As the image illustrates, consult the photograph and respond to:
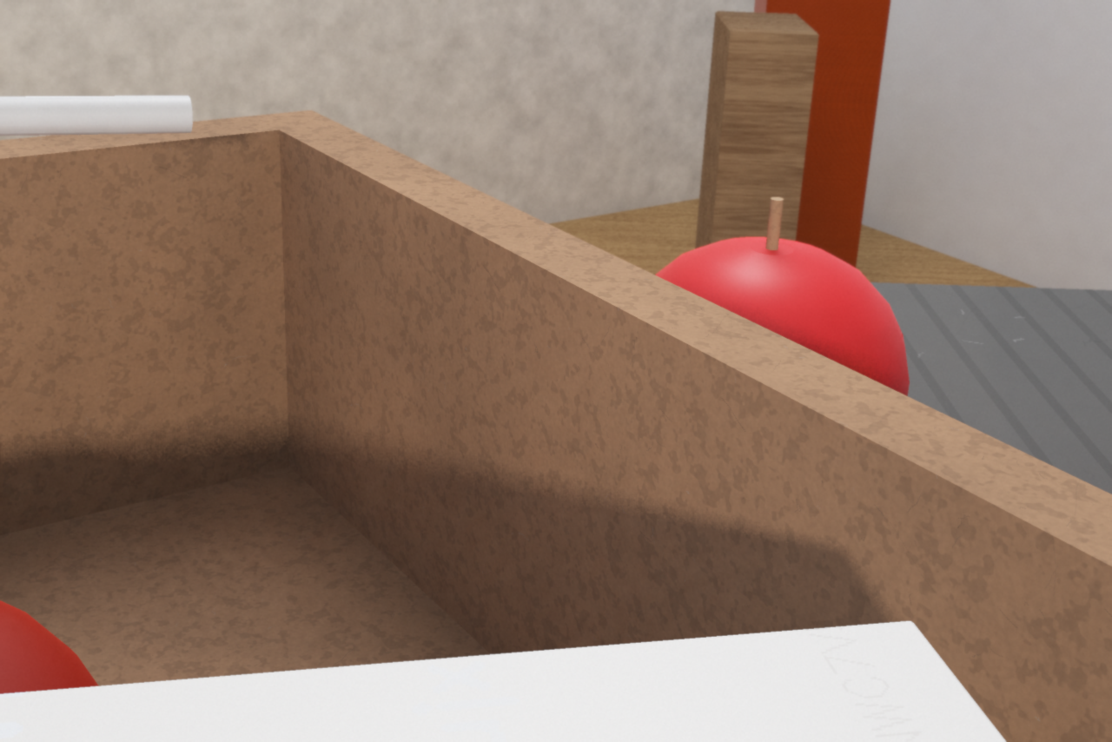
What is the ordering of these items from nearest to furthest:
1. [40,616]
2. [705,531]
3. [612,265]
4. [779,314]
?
1. [705,531]
2. [612,265]
3. [40,616]
4. [779,314]

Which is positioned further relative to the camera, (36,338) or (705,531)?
(36,338)

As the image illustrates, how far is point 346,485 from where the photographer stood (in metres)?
0.282

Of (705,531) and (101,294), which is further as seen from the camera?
(101,294)

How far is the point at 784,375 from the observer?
0.175 m

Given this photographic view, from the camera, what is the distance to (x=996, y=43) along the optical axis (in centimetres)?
330.6

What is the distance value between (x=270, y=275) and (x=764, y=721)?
0.624 feet

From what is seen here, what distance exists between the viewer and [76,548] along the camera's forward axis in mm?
270

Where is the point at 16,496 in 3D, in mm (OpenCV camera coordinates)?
(-102, 24, 273)

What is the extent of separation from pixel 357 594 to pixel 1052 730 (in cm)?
14.3

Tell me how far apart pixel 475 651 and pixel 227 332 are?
0.085 m

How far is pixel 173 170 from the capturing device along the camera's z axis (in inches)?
10.54

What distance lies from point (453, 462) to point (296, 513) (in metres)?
0.057

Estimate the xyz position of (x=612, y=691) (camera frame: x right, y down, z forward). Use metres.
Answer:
(0.005, 0.027, 0.121)

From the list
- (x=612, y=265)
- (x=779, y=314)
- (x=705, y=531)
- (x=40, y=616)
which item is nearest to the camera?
(x=705, y=531)

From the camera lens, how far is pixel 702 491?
0.613ft

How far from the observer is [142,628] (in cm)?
24.7

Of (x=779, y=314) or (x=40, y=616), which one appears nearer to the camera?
(x=40, y=616)

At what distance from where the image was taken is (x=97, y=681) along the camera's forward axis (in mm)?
232

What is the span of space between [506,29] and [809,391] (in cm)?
329.2

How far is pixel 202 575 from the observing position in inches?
10.37

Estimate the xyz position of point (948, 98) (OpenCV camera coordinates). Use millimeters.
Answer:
(934, -649, 3448)

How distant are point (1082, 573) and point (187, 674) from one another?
150 millimetres
